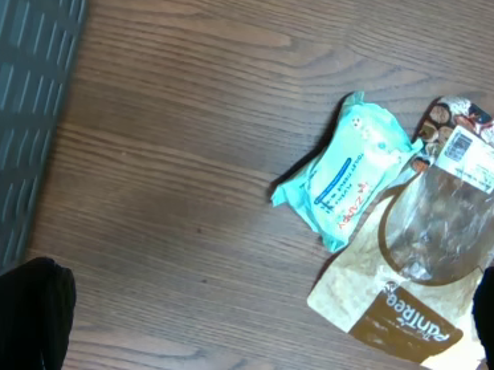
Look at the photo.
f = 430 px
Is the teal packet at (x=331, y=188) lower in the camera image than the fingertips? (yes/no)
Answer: no
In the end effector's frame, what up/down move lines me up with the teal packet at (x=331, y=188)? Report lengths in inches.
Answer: 4.9 in down
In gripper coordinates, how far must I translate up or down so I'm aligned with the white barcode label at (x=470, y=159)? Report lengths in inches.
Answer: 4.3 in down
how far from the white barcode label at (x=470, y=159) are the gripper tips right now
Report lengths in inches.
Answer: 12.5 in
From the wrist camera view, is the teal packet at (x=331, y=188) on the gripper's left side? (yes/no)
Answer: no
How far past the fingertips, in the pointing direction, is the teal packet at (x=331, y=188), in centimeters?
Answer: 22.7 cm
